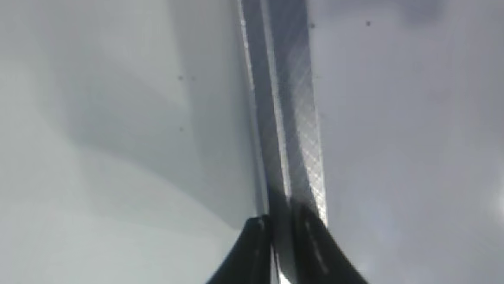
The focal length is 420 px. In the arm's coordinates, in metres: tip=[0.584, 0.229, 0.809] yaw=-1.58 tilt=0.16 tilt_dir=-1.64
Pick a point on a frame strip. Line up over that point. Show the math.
Frame strip: at (281, 74)
Where the gripper would land: (281, 236)
Offset right in the image ≈ 0.001 m
Offset up in the image ≈ 0.049 m
Image right, in the arm's axes = (cos(yaw), sin(yaw)) = (cos(-1.58), sin(-1.58)) = (-0.009, -1.000)
Image up, in the arm's axes = (-sin(yaw), cos(yaw)) = (1.000, -0.009)
Move = offset right × image right + offset up × image up = 0.001 × (-0.009, -1.000) + 0.049 × (1.000, -0.009) = (0.049, -0.001) m
Target = tip + move = (0.584, 0.229) + (0.049, -0.001) = (0.633, 0.228) m
Distance to move = √(0.049² + (-0.001)²) = 0.049 m
Lined up already (within 0.02 m)? 0.049 ≥ 0.02, so no
